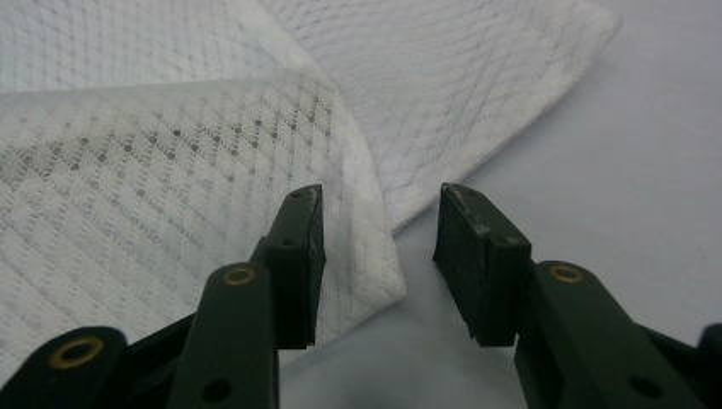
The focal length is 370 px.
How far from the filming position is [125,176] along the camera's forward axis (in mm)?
115

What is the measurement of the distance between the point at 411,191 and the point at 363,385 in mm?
63

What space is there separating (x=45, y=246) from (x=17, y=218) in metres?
0.015

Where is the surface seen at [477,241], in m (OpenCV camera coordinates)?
(0.023, 0.007, 0.074)

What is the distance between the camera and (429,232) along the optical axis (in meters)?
0.117

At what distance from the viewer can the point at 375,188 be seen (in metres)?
0.113

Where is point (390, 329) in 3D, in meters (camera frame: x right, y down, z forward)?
(0.010, 0.041, 0.121)

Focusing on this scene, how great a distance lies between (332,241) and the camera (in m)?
0.107

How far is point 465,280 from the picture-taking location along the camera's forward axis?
0.081m

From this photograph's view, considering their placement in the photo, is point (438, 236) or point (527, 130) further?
point (527, 130)

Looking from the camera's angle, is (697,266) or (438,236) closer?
(438,236)

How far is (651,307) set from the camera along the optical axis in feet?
0.393

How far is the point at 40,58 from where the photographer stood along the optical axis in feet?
0.538

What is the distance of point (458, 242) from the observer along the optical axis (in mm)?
85

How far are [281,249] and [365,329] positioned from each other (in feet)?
0.189

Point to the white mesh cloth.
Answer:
[212, 128]

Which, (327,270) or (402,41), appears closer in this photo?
(327,270)

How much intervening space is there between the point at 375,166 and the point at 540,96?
0.239 ft
